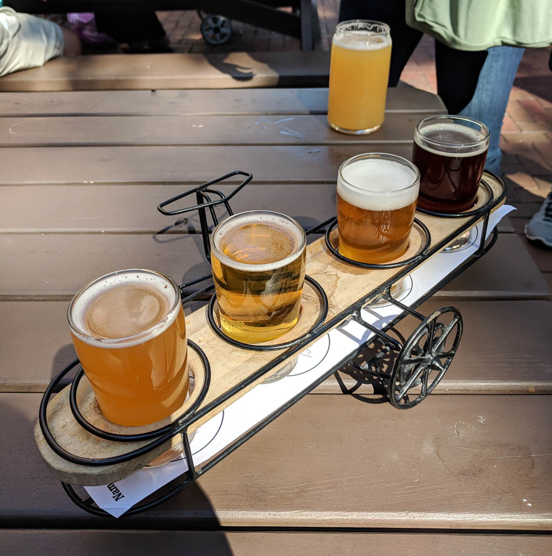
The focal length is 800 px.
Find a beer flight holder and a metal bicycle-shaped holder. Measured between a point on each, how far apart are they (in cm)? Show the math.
Beer flight holder: at (251, 364), depth ≈ 52.6 cm
Metal bicycle-shaped holder: at (399, 380), depth ≈ 56.2 cm
Gap across the image ≈ 10.4 cm
Depth gap = 56.2 - 52.6 = 3.6 cm
Total distance = √(gap across the image² + depth gap²) = √(10.4² + 3.6²) = 11.0 cm
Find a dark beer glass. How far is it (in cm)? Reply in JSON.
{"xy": [449, 161], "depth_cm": 62.6}
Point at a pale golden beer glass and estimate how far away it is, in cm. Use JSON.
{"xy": [132, 345], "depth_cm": 45.6}
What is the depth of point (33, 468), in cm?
53.4
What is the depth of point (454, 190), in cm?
64.0
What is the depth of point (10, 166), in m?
0.83
